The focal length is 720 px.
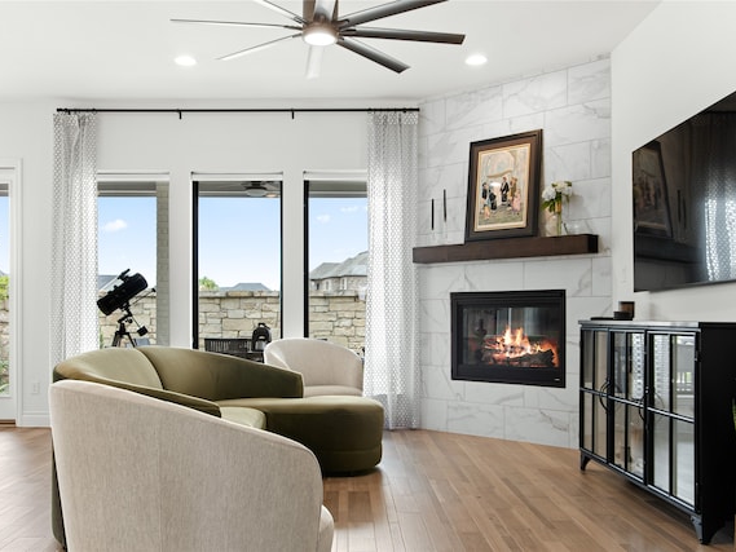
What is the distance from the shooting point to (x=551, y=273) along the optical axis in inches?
218

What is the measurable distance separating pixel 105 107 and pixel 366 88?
7.79 feet

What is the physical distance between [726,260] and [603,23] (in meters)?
2.09

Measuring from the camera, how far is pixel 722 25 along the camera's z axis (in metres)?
3.57

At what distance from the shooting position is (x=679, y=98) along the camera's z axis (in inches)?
160

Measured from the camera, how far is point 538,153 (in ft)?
18.4

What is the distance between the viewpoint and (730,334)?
10.0ft

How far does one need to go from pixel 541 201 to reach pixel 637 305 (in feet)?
3.97

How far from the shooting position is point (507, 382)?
5.76m

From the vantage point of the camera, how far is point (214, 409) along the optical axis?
2.87m

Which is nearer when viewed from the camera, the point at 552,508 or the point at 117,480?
the point at 117,480

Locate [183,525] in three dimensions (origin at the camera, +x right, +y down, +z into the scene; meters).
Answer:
(-0.48, 0.64, 1.84)

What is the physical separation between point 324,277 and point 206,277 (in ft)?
3.53

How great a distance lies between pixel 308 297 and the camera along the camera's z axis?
6509 millimetres

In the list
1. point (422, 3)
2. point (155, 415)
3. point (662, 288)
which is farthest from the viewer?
point (662, 288)

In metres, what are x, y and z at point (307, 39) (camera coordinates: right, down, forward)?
(-0.31, -1.22, 3.69)

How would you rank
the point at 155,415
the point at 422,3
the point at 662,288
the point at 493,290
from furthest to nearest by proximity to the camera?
the point at 493,290
the point at 662,288
the point at 422,3
the point at 155,415

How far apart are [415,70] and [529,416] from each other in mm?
2853

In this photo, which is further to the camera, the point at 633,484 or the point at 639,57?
the point at 639,57

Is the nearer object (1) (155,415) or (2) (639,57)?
(1) (155,415)

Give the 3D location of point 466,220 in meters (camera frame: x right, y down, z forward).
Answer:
(0.82, -0.47, 6.00)

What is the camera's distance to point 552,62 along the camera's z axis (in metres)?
5.45

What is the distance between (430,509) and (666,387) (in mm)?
1287
